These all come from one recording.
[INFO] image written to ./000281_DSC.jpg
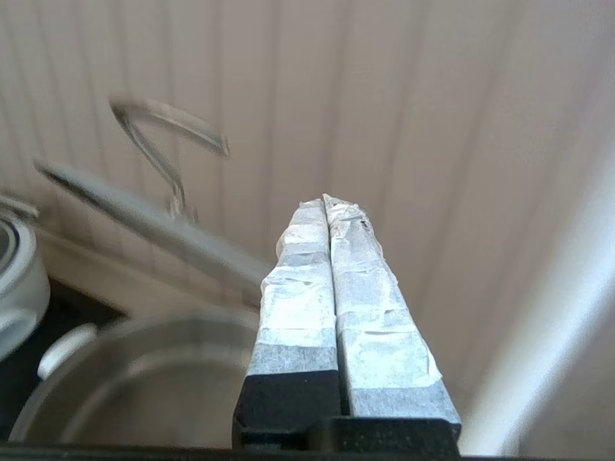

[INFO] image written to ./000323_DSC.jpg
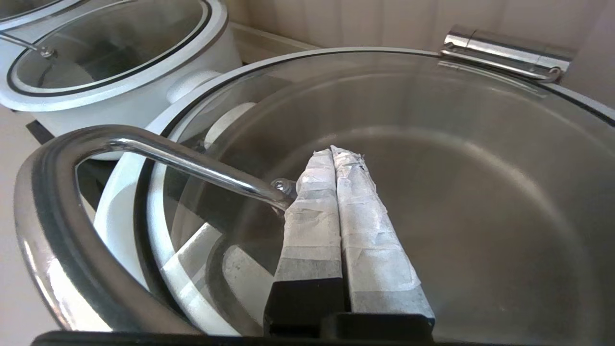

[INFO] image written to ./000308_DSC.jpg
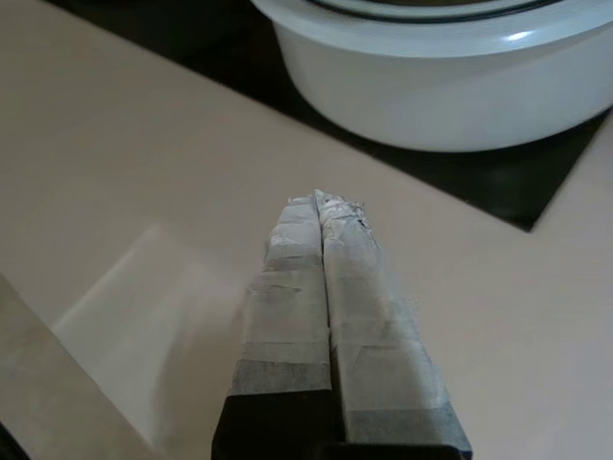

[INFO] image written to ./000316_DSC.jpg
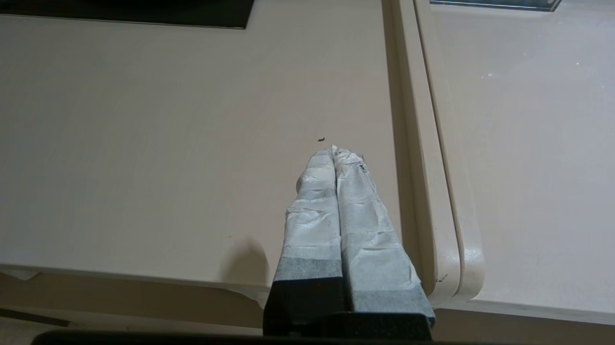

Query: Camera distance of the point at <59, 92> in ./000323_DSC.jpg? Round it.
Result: Around 15 in
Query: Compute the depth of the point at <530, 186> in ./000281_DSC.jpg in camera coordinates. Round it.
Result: Around 15 in
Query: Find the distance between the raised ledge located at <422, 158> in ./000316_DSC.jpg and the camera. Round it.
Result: Around 9 in
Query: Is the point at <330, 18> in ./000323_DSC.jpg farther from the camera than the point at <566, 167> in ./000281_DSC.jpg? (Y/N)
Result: Y
